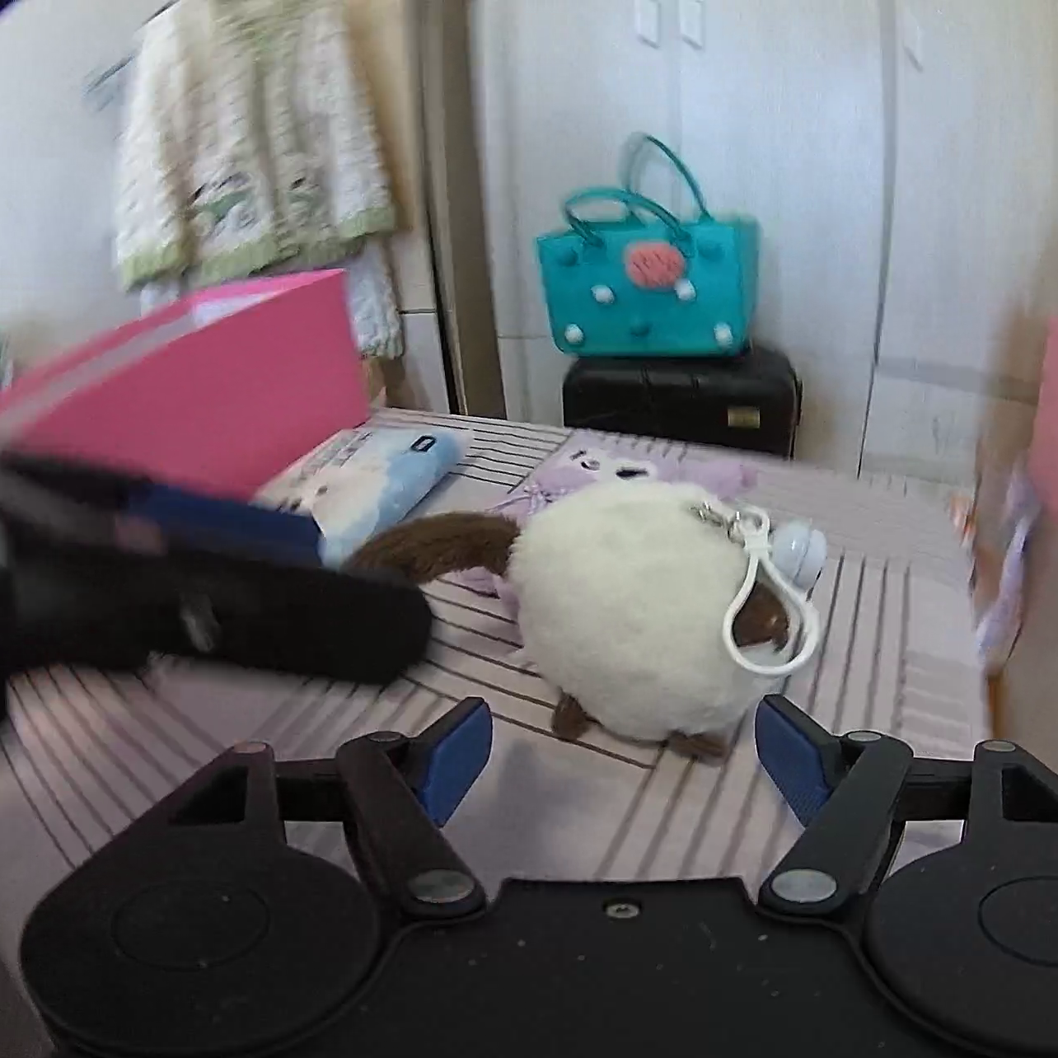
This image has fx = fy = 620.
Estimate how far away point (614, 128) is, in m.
0.830
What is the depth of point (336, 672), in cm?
9.3
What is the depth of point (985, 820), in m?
0.062
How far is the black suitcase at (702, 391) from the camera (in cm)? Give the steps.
True size ≈ 34.9 cm
Edge pixels: (567, 372), (800, 405)
Size in pixels = √((800 − 567)² + (405 − 372)²) = 235 px
Distance = focal length × true size / size in pixels = 620 × 34.9 / 235 = 92.1 cm
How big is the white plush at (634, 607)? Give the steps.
True size ≈ 7.4 cm
Edge pixels: (609, 483), (661, 739)
Size in pixels = √((661 − 609)² + (739 − 483)²) = 261 px
